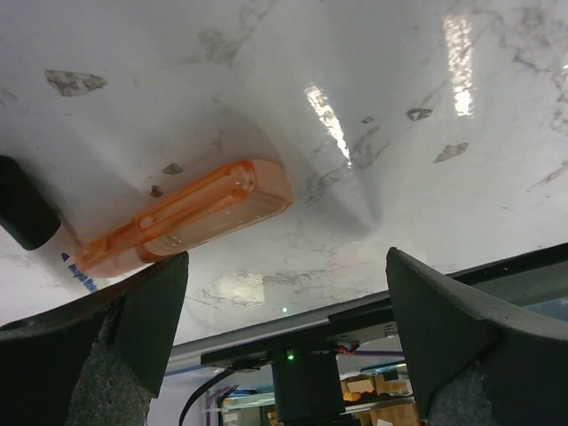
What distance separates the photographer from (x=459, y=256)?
19.9 centimetres

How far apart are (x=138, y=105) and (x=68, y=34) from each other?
1.9 centimetres

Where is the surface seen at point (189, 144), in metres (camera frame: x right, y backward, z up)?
(-0.026, -0.092, 0.019)

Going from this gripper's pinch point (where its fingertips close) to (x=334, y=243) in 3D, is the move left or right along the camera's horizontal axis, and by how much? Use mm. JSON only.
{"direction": "right", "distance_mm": 22}

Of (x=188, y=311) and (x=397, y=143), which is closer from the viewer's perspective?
(x=397, y=143)

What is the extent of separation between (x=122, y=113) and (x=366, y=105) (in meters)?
0.059

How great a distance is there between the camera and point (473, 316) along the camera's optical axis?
0.260ft

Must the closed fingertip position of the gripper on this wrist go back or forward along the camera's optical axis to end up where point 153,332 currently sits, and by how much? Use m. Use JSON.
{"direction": "back", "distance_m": 0.037}

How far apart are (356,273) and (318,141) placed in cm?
12.1

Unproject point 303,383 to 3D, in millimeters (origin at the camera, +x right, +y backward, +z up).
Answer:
(12, -295, -145)

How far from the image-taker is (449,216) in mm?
151

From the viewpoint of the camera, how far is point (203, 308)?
220 mm

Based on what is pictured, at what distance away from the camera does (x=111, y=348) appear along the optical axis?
0.087 meters

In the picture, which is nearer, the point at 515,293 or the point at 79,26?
the point at 79,26

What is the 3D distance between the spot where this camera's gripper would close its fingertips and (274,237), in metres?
0.010

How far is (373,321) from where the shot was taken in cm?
28.9

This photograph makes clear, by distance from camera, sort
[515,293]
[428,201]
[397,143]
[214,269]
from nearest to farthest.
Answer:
[397,143], [428,201], [214,269], [515,293]

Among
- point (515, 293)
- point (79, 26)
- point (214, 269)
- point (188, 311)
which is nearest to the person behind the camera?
point (79, 26)

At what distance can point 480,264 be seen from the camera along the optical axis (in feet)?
0.713

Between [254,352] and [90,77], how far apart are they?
303 millimetres

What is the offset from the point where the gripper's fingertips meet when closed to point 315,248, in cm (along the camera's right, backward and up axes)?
(1.4, -1.2, 0.3)

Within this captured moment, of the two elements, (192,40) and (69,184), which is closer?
(192,40)

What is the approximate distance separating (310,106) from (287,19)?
23 mm

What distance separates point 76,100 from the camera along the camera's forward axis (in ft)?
0.249

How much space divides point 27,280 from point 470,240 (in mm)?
210

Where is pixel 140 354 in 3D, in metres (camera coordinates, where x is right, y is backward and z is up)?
(-0.044, -0.104, -0.042)

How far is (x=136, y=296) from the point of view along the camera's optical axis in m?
0.101
